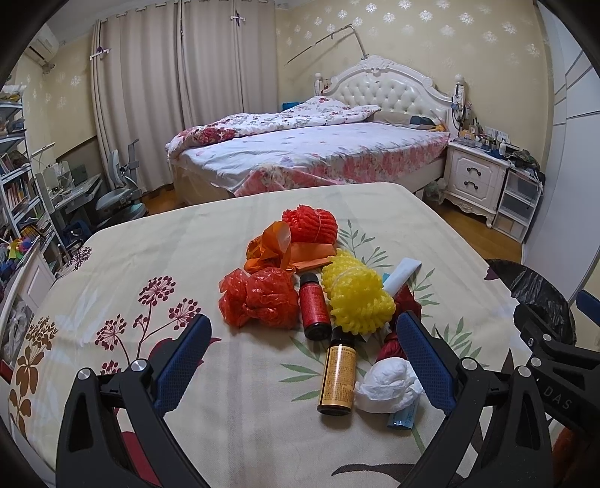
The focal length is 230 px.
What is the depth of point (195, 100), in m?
2.10
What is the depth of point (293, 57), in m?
2.34
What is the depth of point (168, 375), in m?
0.06
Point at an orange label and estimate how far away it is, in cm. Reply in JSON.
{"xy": [340, 365], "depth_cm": 15.1}
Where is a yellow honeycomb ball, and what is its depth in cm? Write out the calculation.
Position in the image: (361, 305)
Edge pixels: (330, 305), (379, 277)
Span in the image = √((379 - 330)² + (305 - 277)²) = 56 px
True span ≈ 4.4 cm
Depth = focal length · true span / span in the image = 230 · 4.4 / 56 = 18.1 cm
